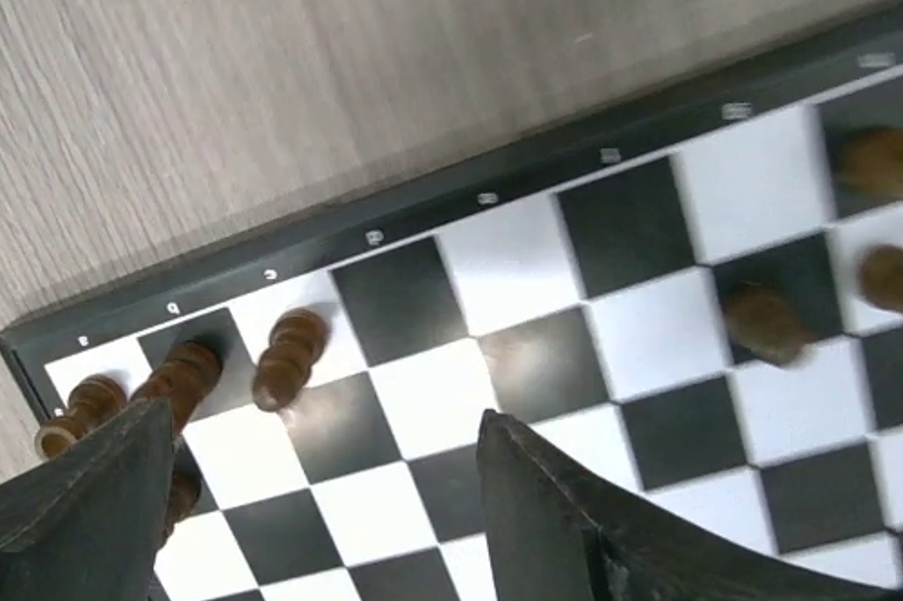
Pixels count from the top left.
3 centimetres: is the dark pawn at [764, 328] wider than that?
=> no
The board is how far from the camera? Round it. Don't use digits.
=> twenty-one centimetres
